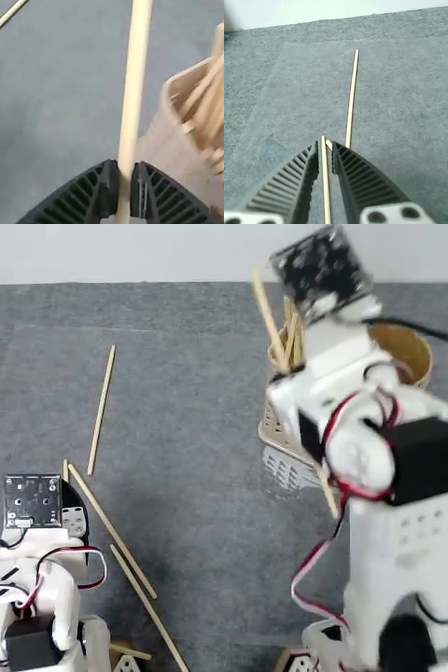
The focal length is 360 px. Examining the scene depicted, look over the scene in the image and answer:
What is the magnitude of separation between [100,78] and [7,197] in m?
0.158

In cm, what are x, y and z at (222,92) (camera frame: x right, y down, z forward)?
(8.3, -1.5, 26.0)

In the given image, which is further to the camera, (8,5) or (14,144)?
(8,5)

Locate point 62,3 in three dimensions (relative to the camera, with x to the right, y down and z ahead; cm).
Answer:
(-6.0, -13.2, 44.7)

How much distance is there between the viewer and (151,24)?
1.477 feet

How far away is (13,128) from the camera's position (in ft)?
1.240

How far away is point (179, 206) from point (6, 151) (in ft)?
0.958

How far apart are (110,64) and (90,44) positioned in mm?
35

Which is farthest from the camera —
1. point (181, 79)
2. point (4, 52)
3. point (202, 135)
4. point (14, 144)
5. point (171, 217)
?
point (4, 52)

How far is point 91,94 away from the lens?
40.1cm

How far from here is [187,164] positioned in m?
0.235

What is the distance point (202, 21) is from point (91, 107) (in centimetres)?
19.1

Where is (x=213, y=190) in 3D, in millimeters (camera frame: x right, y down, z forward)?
(63, 48, 215)

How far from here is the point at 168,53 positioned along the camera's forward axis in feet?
1.426

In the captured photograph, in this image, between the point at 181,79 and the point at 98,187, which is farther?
the point at 181,79

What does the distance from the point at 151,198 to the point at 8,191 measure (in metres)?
0.271

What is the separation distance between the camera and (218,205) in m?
0.219

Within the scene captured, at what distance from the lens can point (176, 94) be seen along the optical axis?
252mm

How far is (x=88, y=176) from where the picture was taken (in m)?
0.121

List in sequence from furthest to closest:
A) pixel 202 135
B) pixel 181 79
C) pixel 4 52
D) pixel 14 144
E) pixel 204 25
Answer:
pixel 204 25, pixel 4 52, pixel 14 144, pixel 202 135, pixel 181 79

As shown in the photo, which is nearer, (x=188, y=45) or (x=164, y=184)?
(x=164, y=184)

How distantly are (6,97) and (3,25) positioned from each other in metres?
0.091

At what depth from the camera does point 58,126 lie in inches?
15.07
